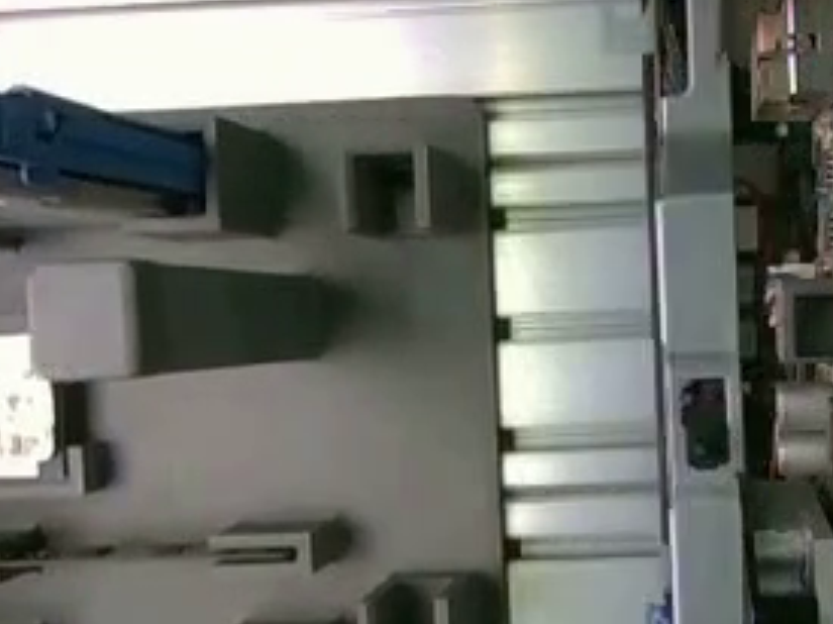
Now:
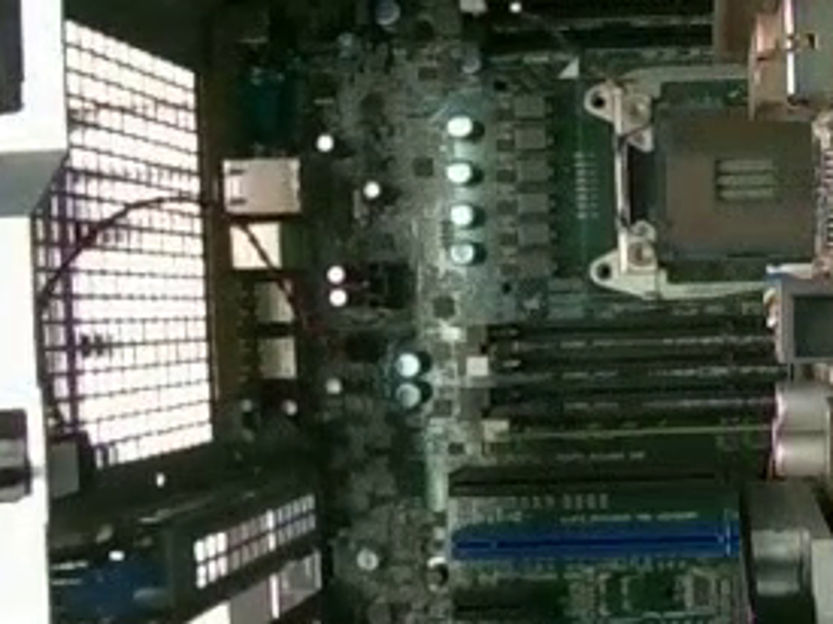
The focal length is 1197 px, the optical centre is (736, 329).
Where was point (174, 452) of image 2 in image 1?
hidden
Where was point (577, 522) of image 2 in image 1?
out of view
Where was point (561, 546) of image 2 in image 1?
out of view
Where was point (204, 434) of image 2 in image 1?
hidden
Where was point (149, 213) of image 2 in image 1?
hidden
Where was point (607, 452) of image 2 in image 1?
out of view
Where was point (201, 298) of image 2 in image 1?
hidden
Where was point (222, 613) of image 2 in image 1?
hidden
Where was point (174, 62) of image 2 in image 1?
hidden
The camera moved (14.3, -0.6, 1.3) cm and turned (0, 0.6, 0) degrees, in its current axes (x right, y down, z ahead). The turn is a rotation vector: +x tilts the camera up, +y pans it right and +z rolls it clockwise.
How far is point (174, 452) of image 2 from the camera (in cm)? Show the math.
In image 1: hidden, so can't triangulate
Depth ~ 33.6 cm
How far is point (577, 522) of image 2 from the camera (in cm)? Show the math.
In image 1: out of view, so can't triangulate
Depth ~ 39.6 cm
